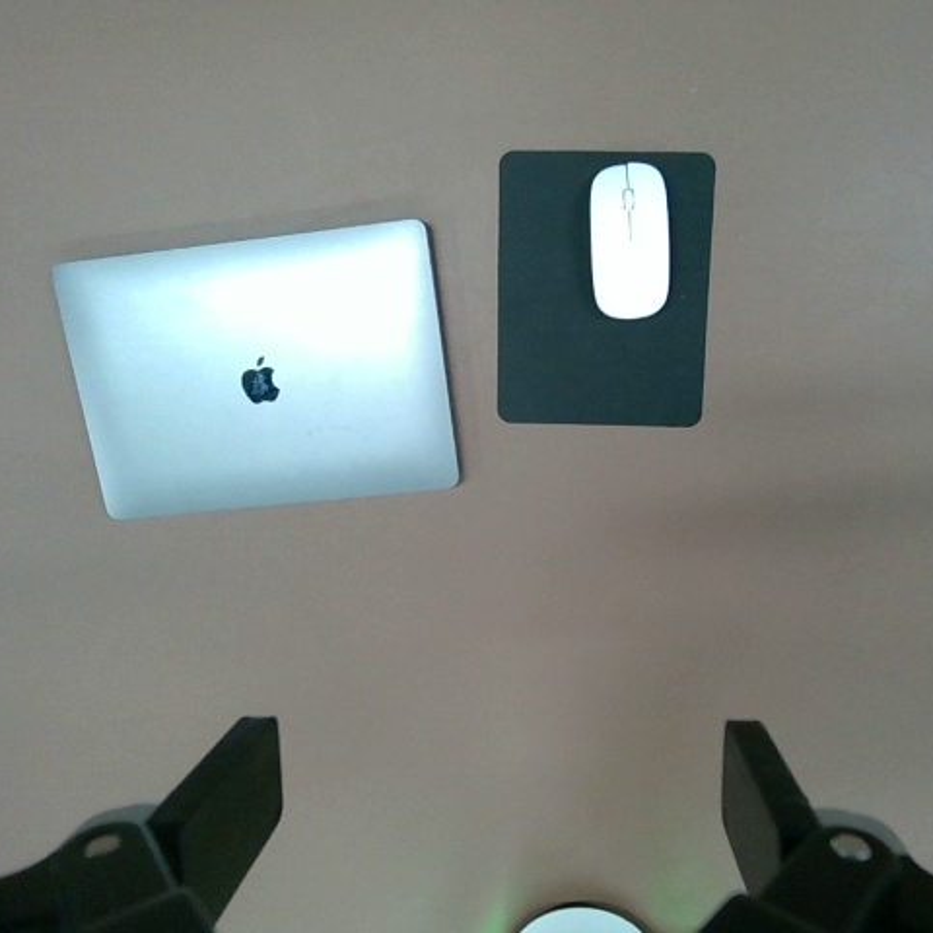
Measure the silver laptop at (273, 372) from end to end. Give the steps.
True span ≈ 30.6 cm
Edge pixels: (80, 397), (442, 352)
Span in pixels = √((442 − 80)² + (397 − 352)²) = 365 px
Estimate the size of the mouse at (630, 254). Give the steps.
True span ≈ 11.3 cm
Edge pixels: (627, 164), (633, 319)
Span in pixels = √((633 − 627)² + (319 − 164)²) = 155 px
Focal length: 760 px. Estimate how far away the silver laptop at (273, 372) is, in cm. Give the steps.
Distance from the camera = focal length × true span ÷ span in pixels = 760 × 30.6 ÷ 365 = 63.7 cm
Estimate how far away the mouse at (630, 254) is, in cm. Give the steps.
Distance from the camera = focal length × true span ÷ span in pixels = 760 × 11.3 ÷ 155 = 55.4 cm
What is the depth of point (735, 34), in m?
0.551
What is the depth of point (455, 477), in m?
0.619
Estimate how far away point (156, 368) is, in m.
0.609
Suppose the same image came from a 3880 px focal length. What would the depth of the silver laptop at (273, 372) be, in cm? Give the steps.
Distance from the camera = focal length × true span ÷ span in pixels = 3880 × 30.6 ÷ 365 = 325.3 cm
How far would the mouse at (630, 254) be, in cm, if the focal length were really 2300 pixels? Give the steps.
Distance from the camera = focal length × true span ÷ span in pixels = 2300 × 11.3 ÷ 155 = 167.7 cm
